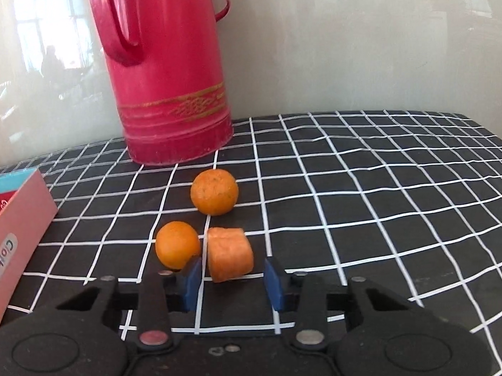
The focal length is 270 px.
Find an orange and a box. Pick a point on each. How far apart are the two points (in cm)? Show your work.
Orange: pixel (214, 191), depth: about 20.5 cm
Box: pixel (19, 210), depth: about 18.7 cm
Offset in the image plane: about 18.6 cm
Depth offset = 20.5 - 18.7 = 1.8 cm
Straight-line distance = sqrt(offset in the image plane^2 + depth offset^2) = sqrt(18.6^2 + 1.8^2) = 18.7 cm
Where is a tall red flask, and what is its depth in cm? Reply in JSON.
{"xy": [153, 8], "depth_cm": 20.6}
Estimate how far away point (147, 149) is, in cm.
30.2
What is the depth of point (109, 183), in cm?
29.1
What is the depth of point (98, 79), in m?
0.375
